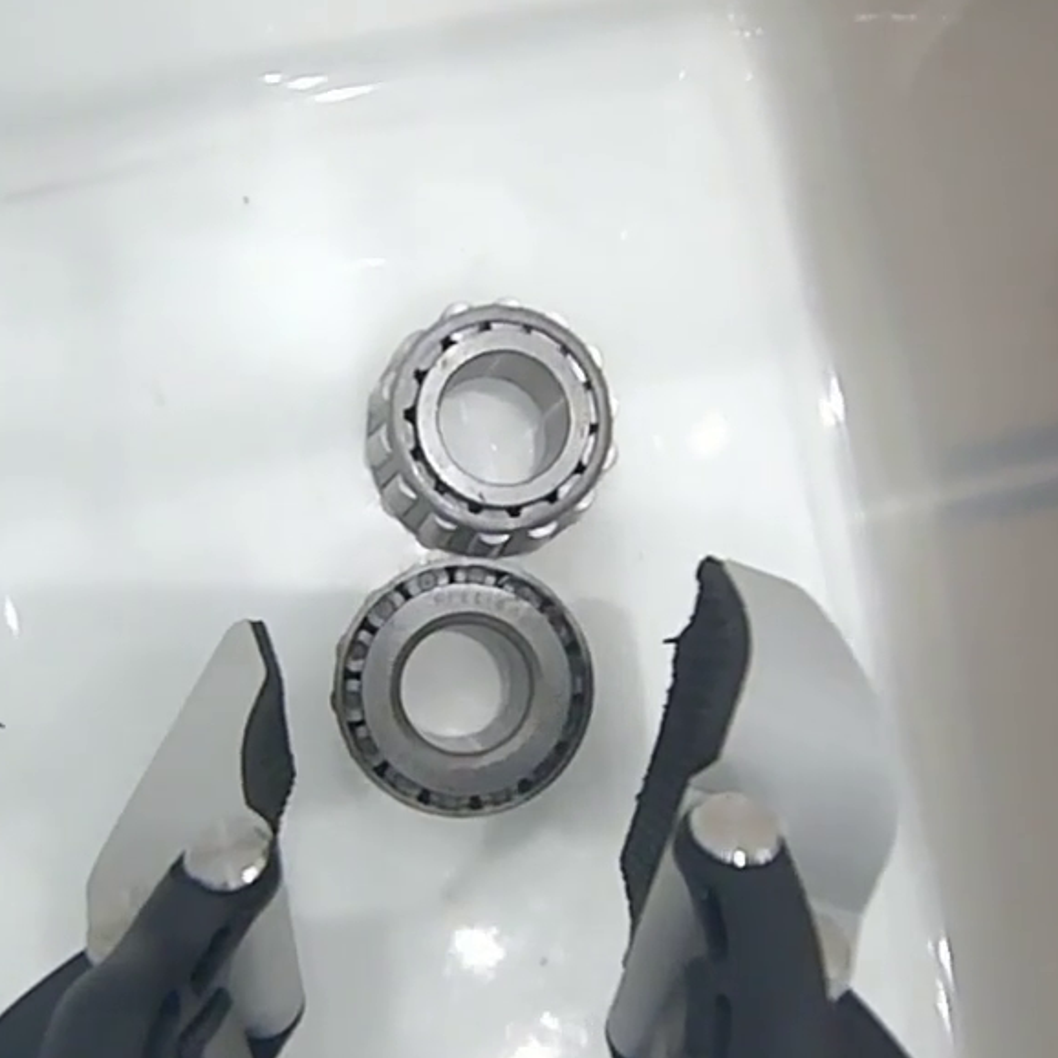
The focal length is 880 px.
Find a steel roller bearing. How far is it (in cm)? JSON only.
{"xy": [511, 736], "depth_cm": 12.7}
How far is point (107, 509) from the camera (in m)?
0.137
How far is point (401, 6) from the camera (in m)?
0.137
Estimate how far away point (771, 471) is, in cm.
14.6
